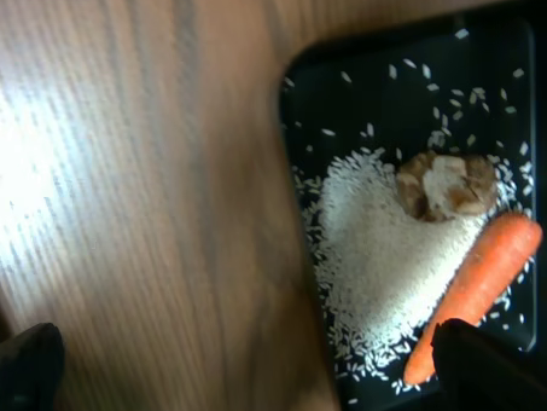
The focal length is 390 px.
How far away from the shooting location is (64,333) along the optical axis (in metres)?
0.218

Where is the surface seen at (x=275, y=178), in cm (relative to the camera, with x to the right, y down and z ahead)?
(0.1, -1.6, 22.7)

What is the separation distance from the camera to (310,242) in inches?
9.44

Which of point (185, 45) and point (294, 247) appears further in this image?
point (294, 247)

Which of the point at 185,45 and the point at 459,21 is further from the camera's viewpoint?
the point at 459,21

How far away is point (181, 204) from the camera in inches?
8.52

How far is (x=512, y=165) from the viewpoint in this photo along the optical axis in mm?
264

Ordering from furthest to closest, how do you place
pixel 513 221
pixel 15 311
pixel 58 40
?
1. pixel 513 221
2. pixel 15 311
3. pixel 58 40

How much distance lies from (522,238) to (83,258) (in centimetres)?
25.9

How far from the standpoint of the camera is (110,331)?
225 millimetres

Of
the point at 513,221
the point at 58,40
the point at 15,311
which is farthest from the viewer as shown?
the point at 513,221

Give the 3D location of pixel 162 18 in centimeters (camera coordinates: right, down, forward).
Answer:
(-5.5, -9.2, 18.9)

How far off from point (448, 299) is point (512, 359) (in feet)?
0.676

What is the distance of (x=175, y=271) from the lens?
0.740ft

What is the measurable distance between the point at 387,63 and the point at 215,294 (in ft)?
0.545

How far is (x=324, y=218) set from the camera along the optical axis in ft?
0.779

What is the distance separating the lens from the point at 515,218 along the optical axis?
0.251 meters

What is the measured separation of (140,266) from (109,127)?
7.9cm

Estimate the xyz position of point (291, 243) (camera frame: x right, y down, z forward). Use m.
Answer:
(0.011, 0.023, 0.241)

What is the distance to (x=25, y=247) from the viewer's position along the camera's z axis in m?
0.200

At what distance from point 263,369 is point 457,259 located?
5.79 inches

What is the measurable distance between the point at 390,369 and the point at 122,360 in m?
0.183
